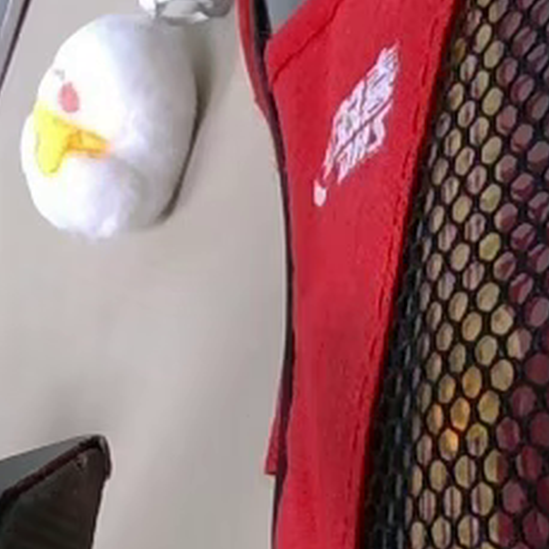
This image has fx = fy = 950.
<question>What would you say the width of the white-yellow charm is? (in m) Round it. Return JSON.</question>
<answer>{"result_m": 0.05}</answer>
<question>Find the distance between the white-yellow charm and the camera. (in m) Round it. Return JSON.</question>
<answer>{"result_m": 0.28}</answer>
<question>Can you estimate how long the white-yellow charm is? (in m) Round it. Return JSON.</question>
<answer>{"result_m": 0.07}</answer>
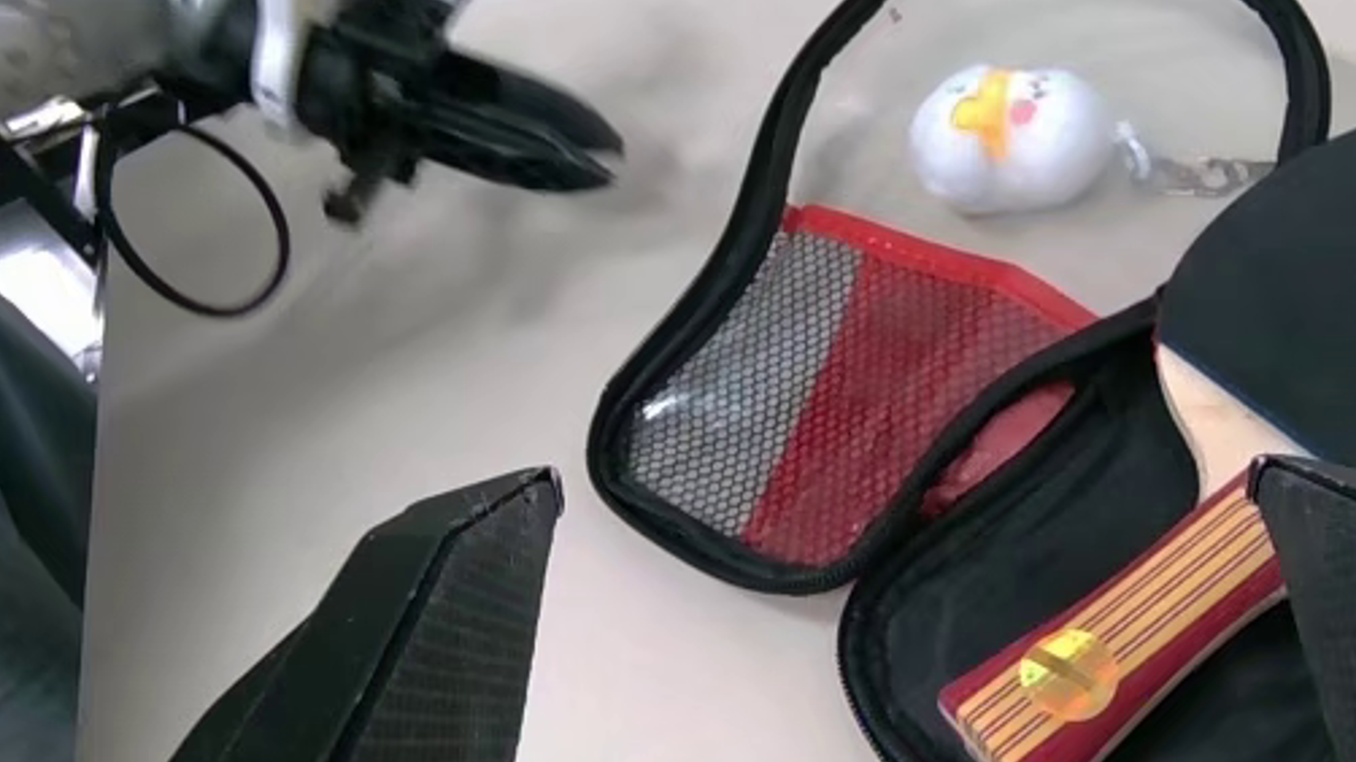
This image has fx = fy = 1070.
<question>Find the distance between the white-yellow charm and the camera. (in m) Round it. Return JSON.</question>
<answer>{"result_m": 0.33}</answer>
